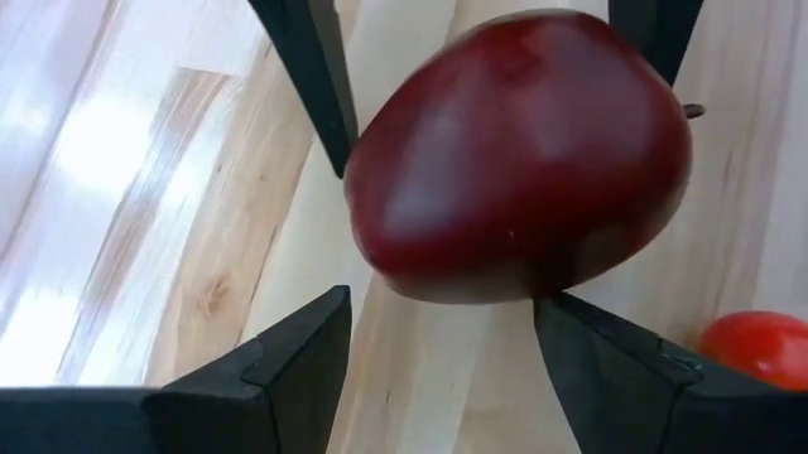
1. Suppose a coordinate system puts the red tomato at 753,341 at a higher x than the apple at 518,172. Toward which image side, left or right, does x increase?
right
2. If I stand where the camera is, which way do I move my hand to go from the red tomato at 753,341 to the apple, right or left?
left
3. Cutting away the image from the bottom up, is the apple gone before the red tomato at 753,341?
no
